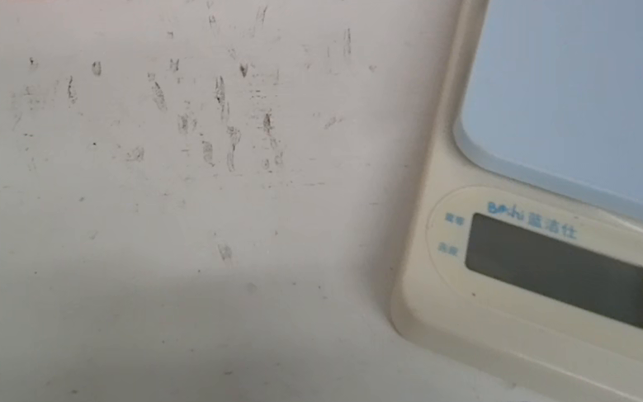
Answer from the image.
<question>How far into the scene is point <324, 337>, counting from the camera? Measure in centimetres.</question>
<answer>17.9</answer>
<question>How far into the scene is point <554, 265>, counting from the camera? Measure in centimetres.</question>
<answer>17.5</answer>
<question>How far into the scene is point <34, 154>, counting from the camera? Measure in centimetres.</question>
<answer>20.1</answer>
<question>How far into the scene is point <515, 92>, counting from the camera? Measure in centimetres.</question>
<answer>18.7</answer>
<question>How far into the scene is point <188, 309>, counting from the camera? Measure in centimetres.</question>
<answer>18.0</answer>
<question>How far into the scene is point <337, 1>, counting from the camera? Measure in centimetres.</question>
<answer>25.2</answer>
